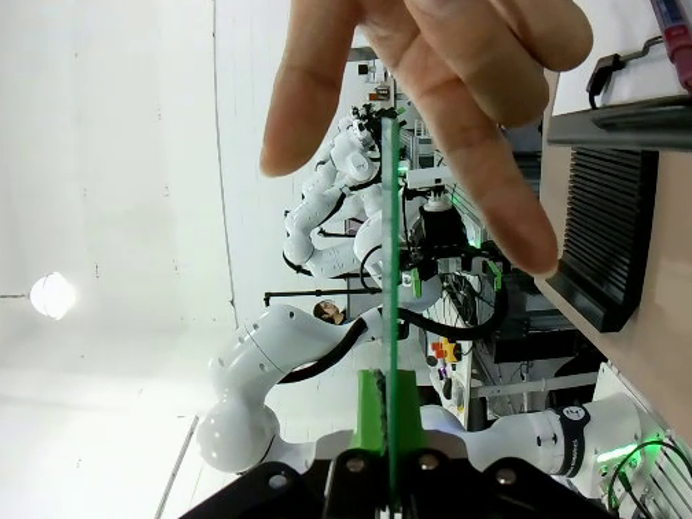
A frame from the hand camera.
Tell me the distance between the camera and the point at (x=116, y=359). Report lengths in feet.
Approx. 15.6 ft.
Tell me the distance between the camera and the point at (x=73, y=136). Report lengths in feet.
Approx. 15.1 ft.
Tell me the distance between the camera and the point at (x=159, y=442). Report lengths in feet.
Approx. 11.8 ft.
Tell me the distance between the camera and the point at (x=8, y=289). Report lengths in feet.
Approx. 16.7 ft.
